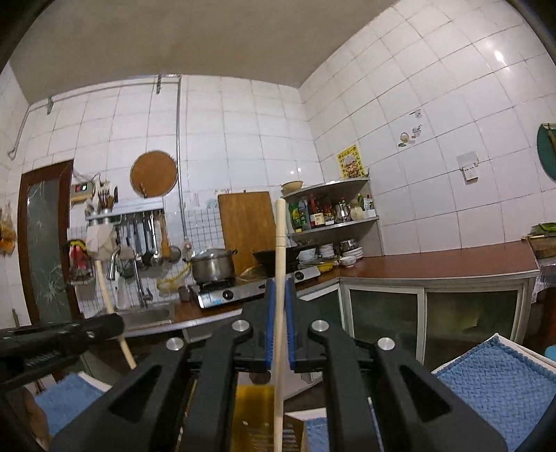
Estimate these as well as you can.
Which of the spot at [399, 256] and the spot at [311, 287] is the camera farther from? The spot at [399, 256]
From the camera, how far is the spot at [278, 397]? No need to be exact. 0.1m
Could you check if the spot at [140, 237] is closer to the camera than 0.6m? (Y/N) N
